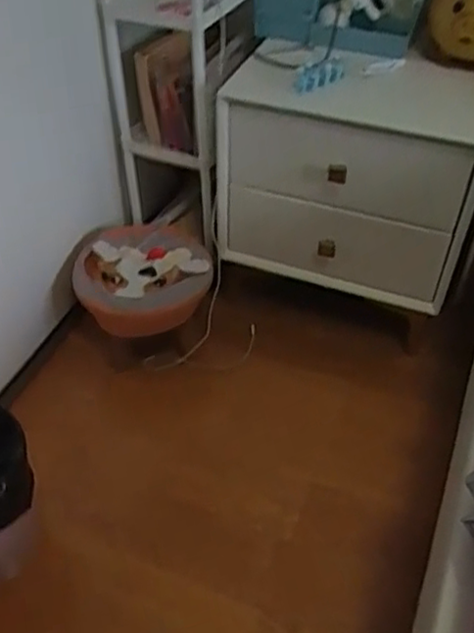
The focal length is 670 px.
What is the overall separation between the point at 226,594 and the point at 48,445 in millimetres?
430

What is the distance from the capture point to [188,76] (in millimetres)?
1235

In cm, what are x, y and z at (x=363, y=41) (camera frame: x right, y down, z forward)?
(21.2, -45.9, 120.0)

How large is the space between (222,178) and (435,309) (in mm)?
446

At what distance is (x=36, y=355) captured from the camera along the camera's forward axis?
1.323m

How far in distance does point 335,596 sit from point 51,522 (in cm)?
48.8

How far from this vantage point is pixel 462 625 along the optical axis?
2.087ft

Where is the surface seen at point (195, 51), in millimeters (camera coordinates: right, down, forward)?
(-70, -428, 1142)

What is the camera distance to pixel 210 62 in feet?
4.028

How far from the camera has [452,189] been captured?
1066 millimetres

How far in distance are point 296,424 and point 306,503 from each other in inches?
6.97

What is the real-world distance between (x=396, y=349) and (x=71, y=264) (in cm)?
64.7

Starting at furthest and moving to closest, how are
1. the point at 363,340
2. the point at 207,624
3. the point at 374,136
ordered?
the point at 363,340
the point at 374,136
the point at 207,624

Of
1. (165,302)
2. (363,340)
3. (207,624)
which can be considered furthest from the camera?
(363,340)

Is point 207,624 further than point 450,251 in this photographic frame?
No

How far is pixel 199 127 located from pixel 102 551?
0.773 metres

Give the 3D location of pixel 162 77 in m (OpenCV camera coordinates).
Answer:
(-0.133, -0.414, 1.220)

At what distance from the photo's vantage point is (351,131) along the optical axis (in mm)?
1099

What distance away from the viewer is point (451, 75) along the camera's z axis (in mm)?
1153

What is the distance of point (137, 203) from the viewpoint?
4.758 ft

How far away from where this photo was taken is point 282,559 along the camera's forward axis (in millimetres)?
1024

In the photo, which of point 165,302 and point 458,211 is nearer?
point 458,211

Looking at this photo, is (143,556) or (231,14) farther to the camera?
(231,14)
